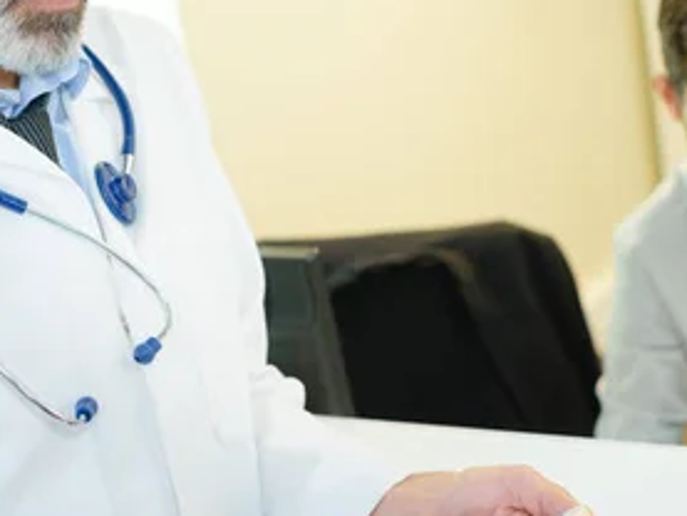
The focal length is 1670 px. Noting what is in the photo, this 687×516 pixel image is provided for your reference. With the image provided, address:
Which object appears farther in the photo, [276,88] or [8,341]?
[276,88]

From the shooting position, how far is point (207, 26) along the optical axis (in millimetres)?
2955

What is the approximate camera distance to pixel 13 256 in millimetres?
1248

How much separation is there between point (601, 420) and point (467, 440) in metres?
0.72

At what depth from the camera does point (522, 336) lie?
83.7 inches

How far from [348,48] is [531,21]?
858mm

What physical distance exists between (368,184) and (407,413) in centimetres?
125

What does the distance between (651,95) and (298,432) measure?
11.2ft

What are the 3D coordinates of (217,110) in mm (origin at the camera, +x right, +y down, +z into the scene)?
(-226, -264, 2981)

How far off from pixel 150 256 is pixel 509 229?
2.73ft

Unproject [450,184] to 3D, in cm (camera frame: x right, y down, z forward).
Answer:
(24, -16, 370)

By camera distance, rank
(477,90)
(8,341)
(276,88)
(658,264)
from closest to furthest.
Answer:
(8,341) < (658,264) < (276,88) < (477,90)

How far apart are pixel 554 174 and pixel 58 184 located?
2969mm

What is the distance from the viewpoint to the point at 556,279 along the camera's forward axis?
2.09m

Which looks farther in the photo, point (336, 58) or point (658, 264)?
point (336, 58)

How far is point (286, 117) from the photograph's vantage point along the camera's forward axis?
3.16 metres

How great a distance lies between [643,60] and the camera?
15.1 ft

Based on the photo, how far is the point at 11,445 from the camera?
121 centimetres

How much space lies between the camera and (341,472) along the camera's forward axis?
1388mm

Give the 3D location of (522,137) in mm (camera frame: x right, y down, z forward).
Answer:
(430, -290, 4003)

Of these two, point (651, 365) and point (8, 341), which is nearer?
point (8, 341)

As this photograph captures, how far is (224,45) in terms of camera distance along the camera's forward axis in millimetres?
2996

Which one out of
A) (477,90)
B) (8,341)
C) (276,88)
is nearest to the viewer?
(8,341)
